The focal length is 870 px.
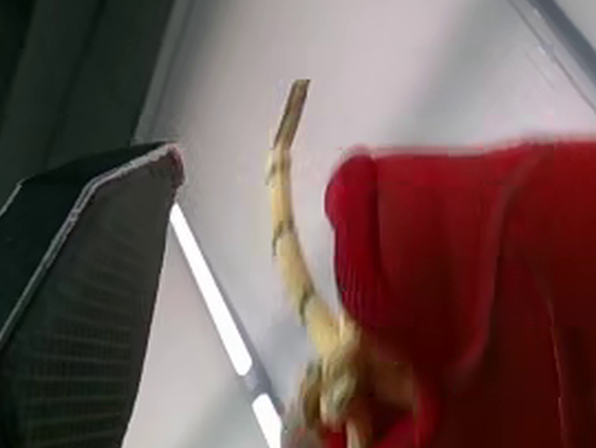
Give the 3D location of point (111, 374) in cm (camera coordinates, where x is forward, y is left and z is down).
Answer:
(8.6, 1.8, 1.4)

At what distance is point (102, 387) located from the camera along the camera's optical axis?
0.274ft

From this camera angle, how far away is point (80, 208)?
0.08 meters

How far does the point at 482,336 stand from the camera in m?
0.10

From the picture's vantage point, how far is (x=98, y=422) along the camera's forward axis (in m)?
0.08

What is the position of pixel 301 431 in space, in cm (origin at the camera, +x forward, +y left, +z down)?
(11.4, 0.0, 2.7)

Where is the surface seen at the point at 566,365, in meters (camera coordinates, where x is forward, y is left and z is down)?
(0.096, -0.031, 0.016)

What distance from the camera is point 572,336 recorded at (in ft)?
0.32

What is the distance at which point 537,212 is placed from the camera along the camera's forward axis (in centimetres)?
9.8

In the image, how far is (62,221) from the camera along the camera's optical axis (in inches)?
3.03

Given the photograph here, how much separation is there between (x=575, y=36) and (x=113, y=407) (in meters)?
0.93

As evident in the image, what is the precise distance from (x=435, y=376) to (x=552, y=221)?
0.02m

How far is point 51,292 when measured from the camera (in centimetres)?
7.2

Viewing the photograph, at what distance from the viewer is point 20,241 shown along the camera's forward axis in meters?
0.08
